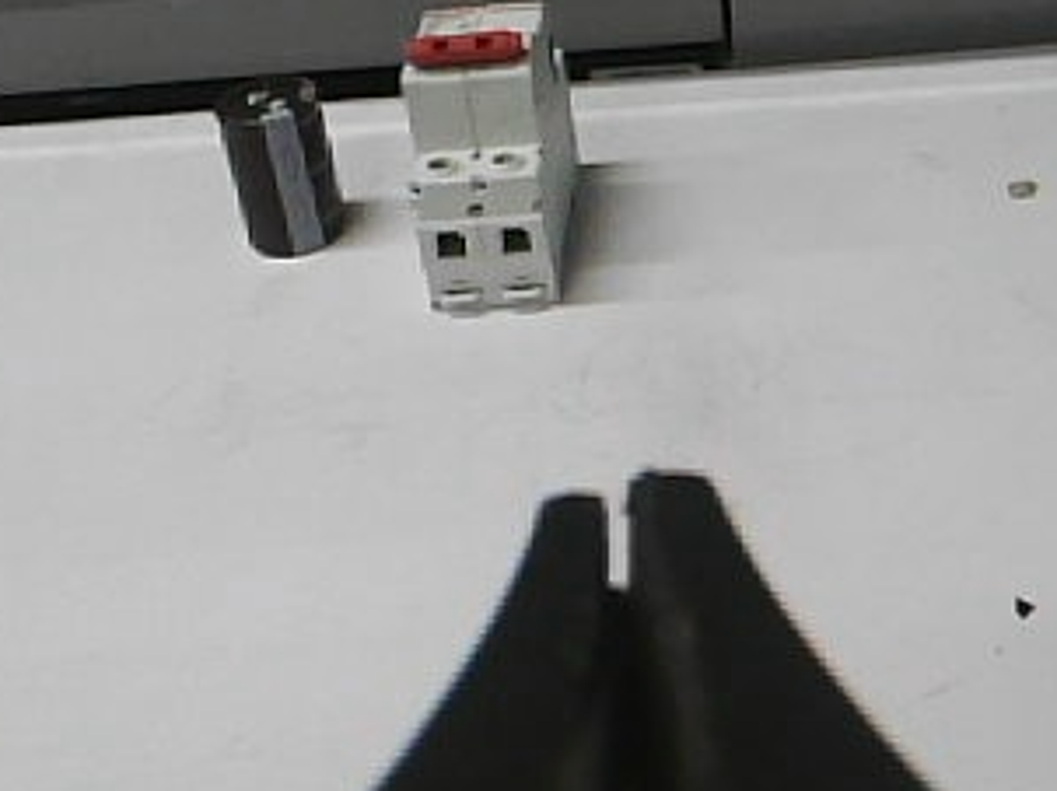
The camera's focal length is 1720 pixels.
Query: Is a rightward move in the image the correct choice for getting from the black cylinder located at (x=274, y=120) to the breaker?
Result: yes
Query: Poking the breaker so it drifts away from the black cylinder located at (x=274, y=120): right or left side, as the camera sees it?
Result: left
